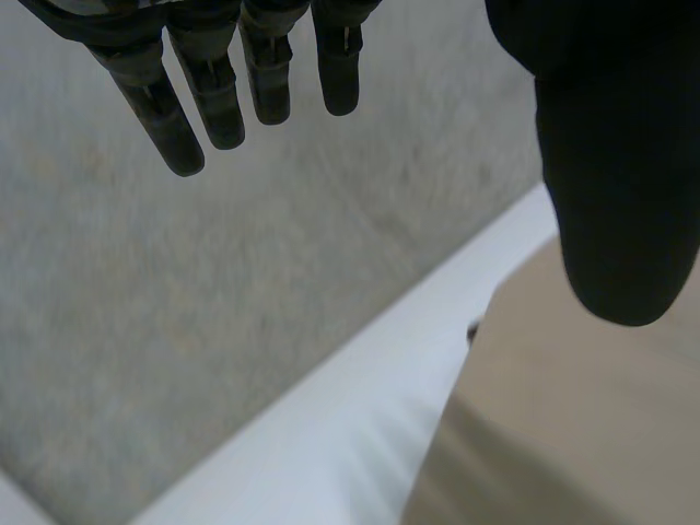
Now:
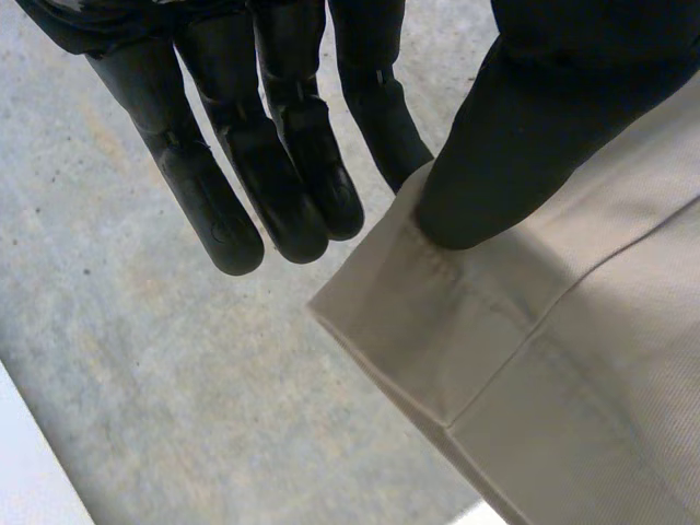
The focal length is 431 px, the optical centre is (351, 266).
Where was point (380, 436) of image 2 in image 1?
[222, 334]
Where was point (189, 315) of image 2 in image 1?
[34, 246]
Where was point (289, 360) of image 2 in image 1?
[135, 278]
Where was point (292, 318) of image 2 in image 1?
[135, 242]
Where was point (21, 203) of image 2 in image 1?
out of view
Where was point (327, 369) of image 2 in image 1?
[171, 283]
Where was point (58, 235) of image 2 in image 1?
out of view
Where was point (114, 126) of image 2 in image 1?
out of view
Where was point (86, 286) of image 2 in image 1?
out of view
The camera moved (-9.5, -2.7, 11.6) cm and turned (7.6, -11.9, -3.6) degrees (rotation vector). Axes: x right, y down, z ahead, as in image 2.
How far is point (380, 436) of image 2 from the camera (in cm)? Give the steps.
Match in image 1: (222, 334)
Lens distortion: small
Without the rotation = (222, 334) rotated by (-7.6, 11.9, 3.6) degrees = (307, 385)
Parallax in x = 307 - 380 = -73 px
Pixels from centre = 307 - 351 = -44 px
Depth = (focal length · move right - pixels from centre · move ahead) / parallax = (431 · (-9.5) - (-44) · 11.6) / (-73) = (-4094.5 - (-510.4)) / (-73) = -3584.1 / (-73) = 49.1 cm
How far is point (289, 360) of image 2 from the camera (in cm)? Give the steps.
Match in image 1: (135, 278)
Lens distortion: small
Without the rotation = (135, 278) rotated by (-7.6, 11.9, 3.6) degrees = (234, 323)
Parallax in x = 234 - 289 = -55 px
Pixels from centre = 234 - 351 = -117 px
Depth = (focal length · move right - pixels from centre · move ahead) / parallax = (431 · (-9.5) - (-117) · 11.6) / (-55) = (-4094.5 - (-1357.2)) / (-55) = -2737.3 / (-55) = 49.8 cm
